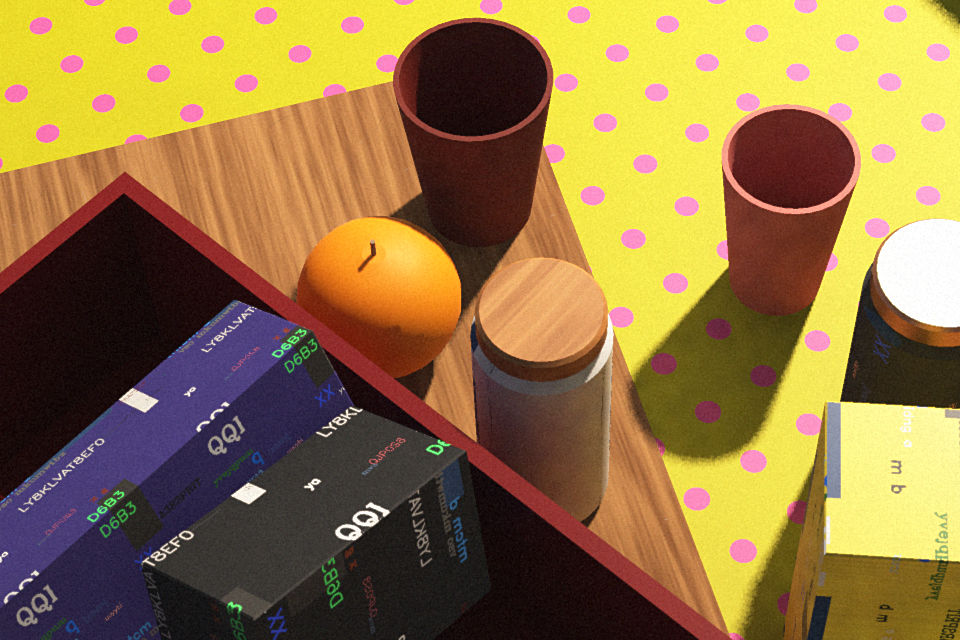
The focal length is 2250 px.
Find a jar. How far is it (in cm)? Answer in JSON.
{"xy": [545, 379], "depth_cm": 97.1}
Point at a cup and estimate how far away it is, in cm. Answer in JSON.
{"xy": [475, 100], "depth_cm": 117.3}
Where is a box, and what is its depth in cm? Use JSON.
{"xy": [331, 544], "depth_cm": 87.2}
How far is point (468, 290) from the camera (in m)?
1.167
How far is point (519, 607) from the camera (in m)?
1.046
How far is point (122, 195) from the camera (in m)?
1.058
